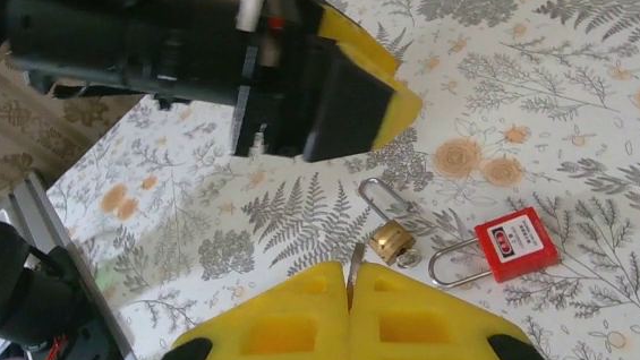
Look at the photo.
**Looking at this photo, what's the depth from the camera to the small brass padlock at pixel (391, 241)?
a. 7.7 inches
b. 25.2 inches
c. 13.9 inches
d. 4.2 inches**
c

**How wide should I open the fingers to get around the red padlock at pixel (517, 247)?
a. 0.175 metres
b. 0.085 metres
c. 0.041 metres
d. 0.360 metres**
c

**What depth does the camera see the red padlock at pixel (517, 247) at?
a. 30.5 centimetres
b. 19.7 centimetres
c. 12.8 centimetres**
a

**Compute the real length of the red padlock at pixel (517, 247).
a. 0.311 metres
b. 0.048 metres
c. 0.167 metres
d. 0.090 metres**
d

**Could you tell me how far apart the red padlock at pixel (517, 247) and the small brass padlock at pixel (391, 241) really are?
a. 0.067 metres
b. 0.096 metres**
b

